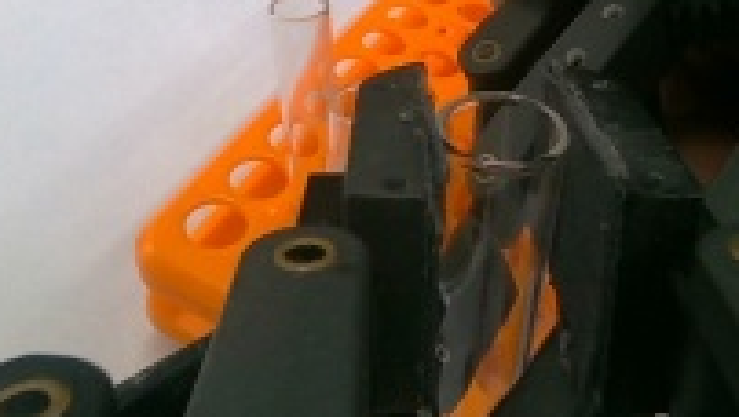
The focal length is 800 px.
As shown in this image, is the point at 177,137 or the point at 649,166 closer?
the point at 649,166

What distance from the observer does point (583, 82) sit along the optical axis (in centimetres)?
9.8

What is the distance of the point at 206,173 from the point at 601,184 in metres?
0.179

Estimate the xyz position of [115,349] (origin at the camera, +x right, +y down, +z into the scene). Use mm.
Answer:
(-78, 43, 255)

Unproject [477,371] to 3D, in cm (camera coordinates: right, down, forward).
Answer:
(1.2, 1.8, 9.3)

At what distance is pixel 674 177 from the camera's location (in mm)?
79

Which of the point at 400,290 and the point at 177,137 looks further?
the point at 177,137

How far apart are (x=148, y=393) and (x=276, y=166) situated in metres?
0.181

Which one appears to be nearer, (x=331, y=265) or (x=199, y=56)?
(x=331, y=265)

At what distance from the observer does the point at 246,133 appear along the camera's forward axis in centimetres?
25.9

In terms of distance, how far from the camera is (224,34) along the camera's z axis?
37.4cm

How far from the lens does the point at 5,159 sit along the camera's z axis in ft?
0.996

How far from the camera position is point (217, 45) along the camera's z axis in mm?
367

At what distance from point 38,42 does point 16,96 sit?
1.52 inches

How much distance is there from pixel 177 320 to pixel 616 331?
0.590 ft

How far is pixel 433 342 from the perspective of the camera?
0.088 meters

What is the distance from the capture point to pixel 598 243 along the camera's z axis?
3.19 inches
